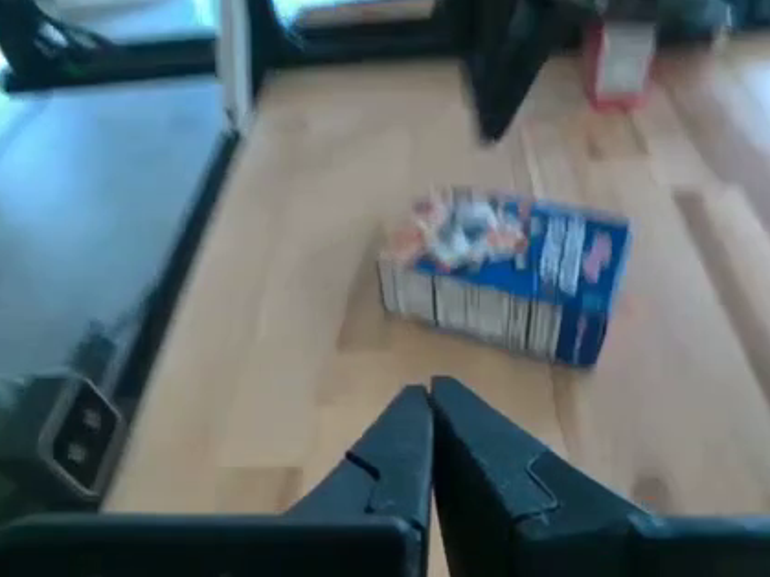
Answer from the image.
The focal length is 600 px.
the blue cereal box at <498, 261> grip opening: 81 mm
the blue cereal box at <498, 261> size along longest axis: 118 mm
